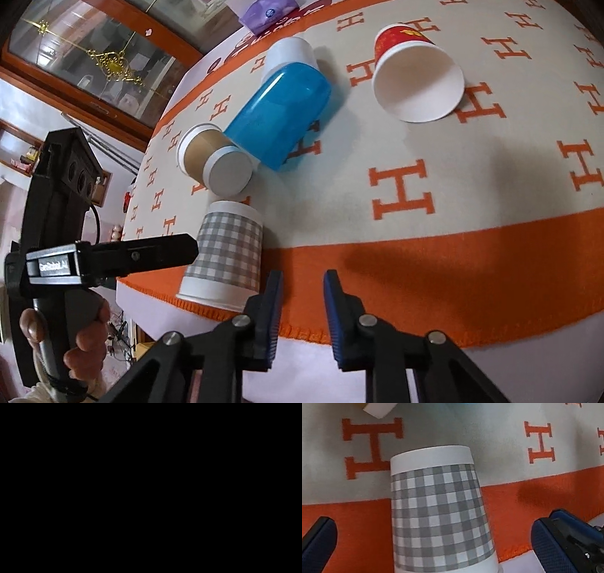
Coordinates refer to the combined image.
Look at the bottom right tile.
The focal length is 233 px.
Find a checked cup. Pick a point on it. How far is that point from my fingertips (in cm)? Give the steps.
Where the fingertips would meet: pixel (430, 514), depth ≈ 13.1 cm
Checked cup: pixel (442, 524), depth ≈ 11.8 cm
Ahead = object depth - fingertip depth = 11.8 - 13.1 = -1.3 cm
Right of the fingertips ≈ 0.6 cm
Down from the fingertips ≈ 0.2 cm
Straight-line distance = √(ahead² + right² + down²) = √((-1.3)² + 0.6² + 0.2²) = 1.4 cm
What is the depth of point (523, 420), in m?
0.226
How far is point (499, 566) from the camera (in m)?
0.131
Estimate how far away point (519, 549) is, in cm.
21.1
